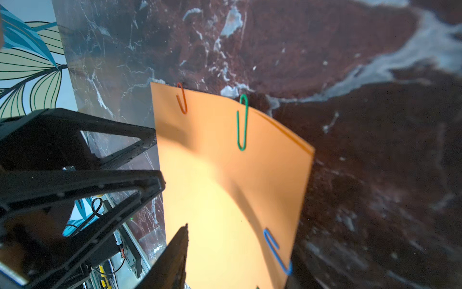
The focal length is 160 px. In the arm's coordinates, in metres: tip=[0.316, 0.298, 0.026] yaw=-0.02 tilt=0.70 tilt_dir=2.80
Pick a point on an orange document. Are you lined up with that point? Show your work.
Orange document: at (234, 192)
Going straight down, the gripper lands at: (241, 221)
Gap right in the image ≈ -0.005 m
Gap up in the image ≈ 0.019 m
Image right, in the arm's axes = (cos(yaw), sin(yaw)) = (cos(-0.02), sin(-0.02)) = (1.000, -0.020)
Image up, in the arm's axes = (-sin(yaw), cos(yaw)) = (0.020, 1.000)
Move = gap right · image right + gap up · image up = -0.005 · (1.000, -0.020) + 0.019 · (0.020, 1.000) = (-0.005, 0.019) m
Goal = tip + move = (0.316, 0.298) + (-0.005, 0.019) = (0.311, 0.317) m
Length of the move = √((-0.005)² + 0.019²) = 0.01965 m
Lined up (within 0.02 m)? 0.01965 < 0.02, so yes
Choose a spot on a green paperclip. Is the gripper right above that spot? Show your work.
Green paperclip: at (242, 96)
Going straight down, the gripper lands at: (241, 221)
Gap right in the image ≈ -0.001 m
Gap up in the image ≈ 0.074 m
Image right, in the arm's axes = (cos(yaw), sin(yaw)) = (cos(-0.02), sin(-0.02)) = (1.000, -0.020)
Image up, in the arm's axes = (-sin(yaw), cos(yaw)) = (0.020, 1.000)
Move = gap right · image right + gap up · image up = -0.001 · (1.000, -0.020) + 0.074 · (0.020, 1.000) = (0.000, 0.074) m
Goal = tip + move = (0.316, 0.298) + (0.000, 0.074) = (0.316, 0.372) m
Length of the move = √(0.000² + 0.074²) = 0.074 m
Lined up (within 0.02 m)? 0.074 ≥ 0.02, so no
